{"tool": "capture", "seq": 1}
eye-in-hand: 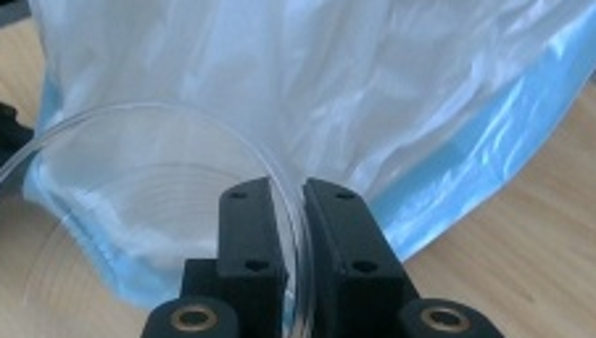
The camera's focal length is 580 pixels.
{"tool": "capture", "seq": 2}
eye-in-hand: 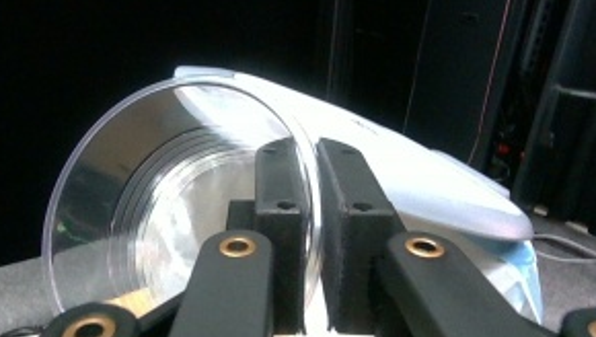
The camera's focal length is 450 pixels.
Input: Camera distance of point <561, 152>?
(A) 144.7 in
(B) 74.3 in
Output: B
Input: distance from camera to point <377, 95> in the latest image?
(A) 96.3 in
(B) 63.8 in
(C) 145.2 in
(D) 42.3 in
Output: B
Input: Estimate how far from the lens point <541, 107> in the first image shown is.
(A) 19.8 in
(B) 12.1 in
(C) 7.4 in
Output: C
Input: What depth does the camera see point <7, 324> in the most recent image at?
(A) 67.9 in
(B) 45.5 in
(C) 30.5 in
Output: B
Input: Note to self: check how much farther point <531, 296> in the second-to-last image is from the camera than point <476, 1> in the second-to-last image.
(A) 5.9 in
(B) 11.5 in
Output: A
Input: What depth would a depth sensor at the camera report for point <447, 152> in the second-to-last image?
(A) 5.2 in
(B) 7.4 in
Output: B
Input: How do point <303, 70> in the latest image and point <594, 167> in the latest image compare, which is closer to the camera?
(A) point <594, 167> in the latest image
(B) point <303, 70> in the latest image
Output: B
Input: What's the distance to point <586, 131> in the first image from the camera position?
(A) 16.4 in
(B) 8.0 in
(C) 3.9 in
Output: A
